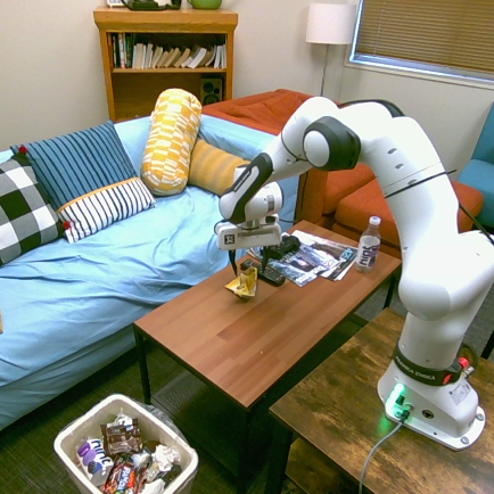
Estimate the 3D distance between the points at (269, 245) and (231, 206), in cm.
27.4
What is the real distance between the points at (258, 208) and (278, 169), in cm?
17.7
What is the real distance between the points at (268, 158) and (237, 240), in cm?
37.5
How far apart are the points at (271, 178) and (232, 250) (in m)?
0.38
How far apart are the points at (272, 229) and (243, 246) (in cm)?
10.3
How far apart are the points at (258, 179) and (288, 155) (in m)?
0.09
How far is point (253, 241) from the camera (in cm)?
137.7
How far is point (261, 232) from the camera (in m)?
1.37
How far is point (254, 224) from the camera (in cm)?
132.6
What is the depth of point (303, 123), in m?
0.94
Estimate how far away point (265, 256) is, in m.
1.42
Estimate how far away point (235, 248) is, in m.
1.38
